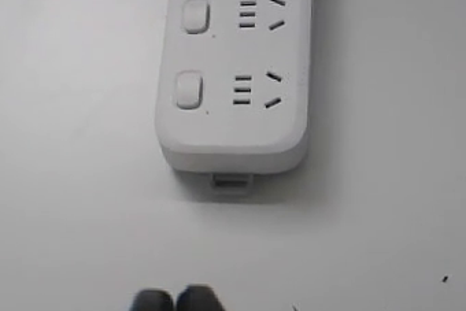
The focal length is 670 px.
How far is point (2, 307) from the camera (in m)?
0.328
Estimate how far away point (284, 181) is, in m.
0.323
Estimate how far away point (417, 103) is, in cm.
32.4
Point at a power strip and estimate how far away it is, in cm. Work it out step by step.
Position in the image: (232, 118)
Edges: (166, 33), (310, 38)
Size in the image = √((310 - 166)² + (38 - 33)²) = 144 px
Actual size ≈ 7.0 cm
Distance = focal length · actual size / size in the image = 670 · 7.0 / 144 = 32.6 cm
